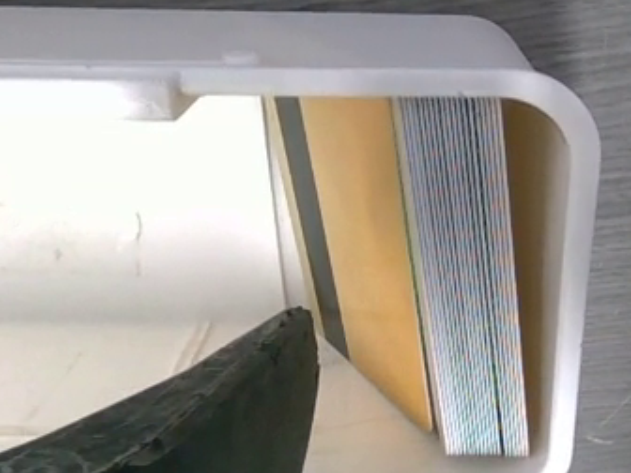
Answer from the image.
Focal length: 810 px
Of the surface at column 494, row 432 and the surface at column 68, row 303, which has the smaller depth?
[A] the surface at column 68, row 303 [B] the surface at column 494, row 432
[B] the surface at column 494, row 432
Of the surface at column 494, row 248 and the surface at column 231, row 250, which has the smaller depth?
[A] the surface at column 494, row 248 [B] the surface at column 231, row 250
[A] the surface at column 494, row 248
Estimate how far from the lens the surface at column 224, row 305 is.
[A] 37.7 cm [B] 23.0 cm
[B] 23.0 cm
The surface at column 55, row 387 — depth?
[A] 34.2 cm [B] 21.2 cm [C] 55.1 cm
[B] 21.2 cm
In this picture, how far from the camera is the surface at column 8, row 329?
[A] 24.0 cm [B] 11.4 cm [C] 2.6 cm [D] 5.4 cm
[A] 24.0 cm
